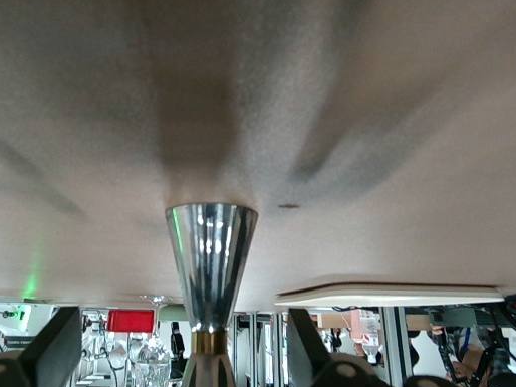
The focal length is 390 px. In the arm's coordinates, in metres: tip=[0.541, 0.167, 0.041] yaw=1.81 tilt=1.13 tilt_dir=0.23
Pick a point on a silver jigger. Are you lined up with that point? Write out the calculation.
Silver jigger: at (210, 263)
Going straight down, the gripper lands at: (183, 334)
Gap right in the image ≈ 0.012 m
Gap up in the image ≈ 0.023 m
Image right, in the arm's axes = (cos(yaw), sin(yaw)) = (cos(1.81), sin(1.81)) = (-0.237, 0.972)
Image up, in the arm's axes = (-sin(yaw), cos(yaw)) = (-0.972, -0.237)
Move = gap right × image right + gap up × image up = 0.012 × (-0.237, 0.972) + 0.023 × (-0.972, -0.237) = (-0.025, 0.006) m
Target = tip + move = (0.541, 0.167) + (-0.025, 0.006) = (0.516, 0.173) m
Length of the move = √((-0.025)² + 0.006²) = 0.026 m
Lined up (within 0.02 m)? 0.026 ≥ 0.02, so no
